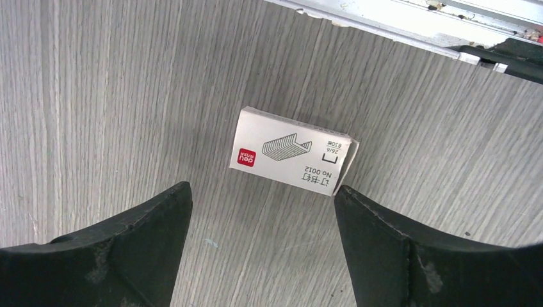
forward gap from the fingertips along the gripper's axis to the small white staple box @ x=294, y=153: 0.2 inches.
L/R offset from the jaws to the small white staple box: Right 0.6 inches.
